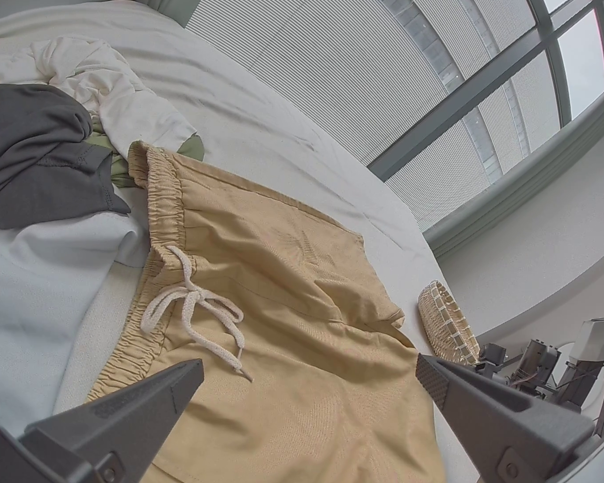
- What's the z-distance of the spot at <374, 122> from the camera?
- Looks like 122.5 cm.
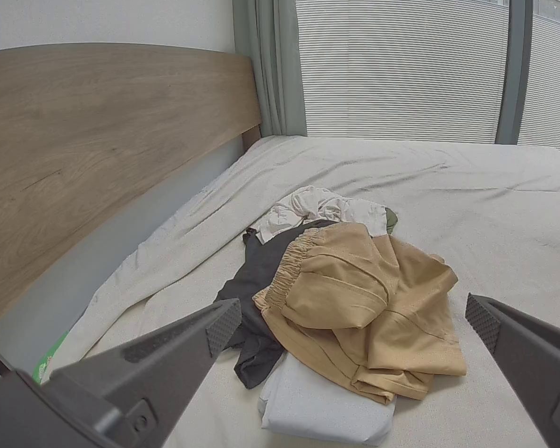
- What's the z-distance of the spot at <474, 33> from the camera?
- Looks like 83.7 cm.
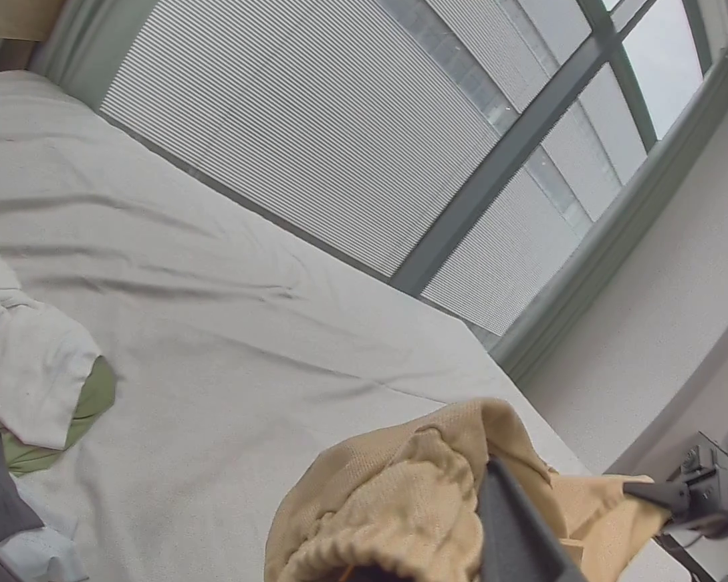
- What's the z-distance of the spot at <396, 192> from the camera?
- Looks like 138.6 cm.
